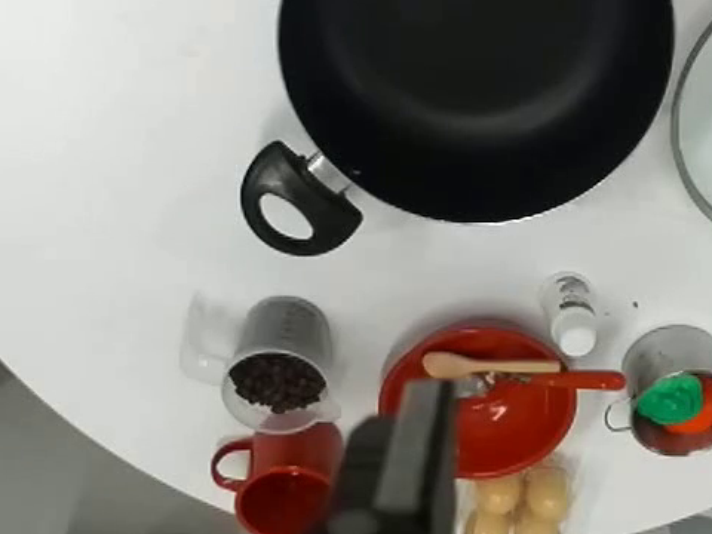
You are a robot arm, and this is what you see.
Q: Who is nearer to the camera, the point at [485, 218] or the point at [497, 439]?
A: the point at [485, 218]
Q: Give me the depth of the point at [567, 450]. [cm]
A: about 100.6 centimetres
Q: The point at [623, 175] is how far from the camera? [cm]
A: about 82.0 centimetres
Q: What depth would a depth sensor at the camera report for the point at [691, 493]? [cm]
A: about 103.9 centimetres
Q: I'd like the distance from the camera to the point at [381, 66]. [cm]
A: about 78.9 centimetres
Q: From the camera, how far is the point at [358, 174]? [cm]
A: about 75.1 centimetres
